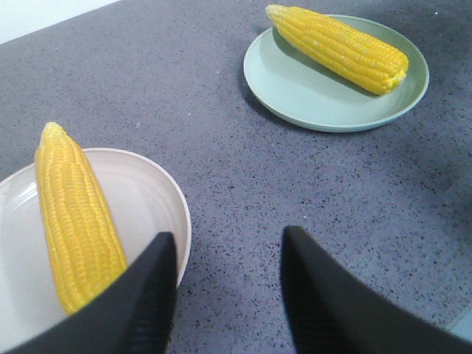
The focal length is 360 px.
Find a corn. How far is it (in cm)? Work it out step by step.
Position in the image: (349, 51)
Edges: (323, 65), (344, 23)
Size in the image = sqrt((344 - 323)^2 + (65 - 23)^2) = 47 px
True size: about 4.8 cm
Distance from the camera = focal length * true size / size in the image = 360 * 4.8 / 47 = 36.8 cm
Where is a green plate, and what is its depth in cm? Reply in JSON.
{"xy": [302, 92], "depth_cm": 39.9}
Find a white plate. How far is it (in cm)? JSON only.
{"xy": [146, 200], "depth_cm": 32.2}
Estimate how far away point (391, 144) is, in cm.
35.5
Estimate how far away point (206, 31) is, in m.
0.50
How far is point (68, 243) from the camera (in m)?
0.26
